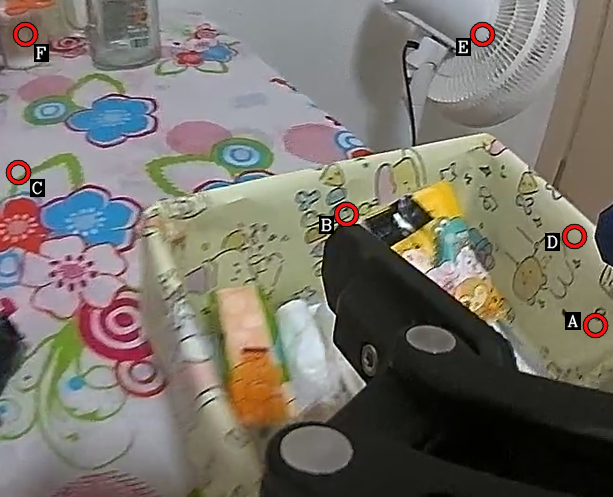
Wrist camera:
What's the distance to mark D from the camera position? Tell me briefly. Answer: Estimated at 255mm.
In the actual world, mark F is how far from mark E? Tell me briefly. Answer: About 593mm apart.
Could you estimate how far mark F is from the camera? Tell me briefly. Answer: Depth: 517mm.
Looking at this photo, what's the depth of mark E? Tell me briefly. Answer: The depth is 729mm.
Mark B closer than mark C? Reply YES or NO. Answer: YES
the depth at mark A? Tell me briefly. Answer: Mark A sits about 251mm away.
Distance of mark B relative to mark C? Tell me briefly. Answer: That's roughly 277mm.
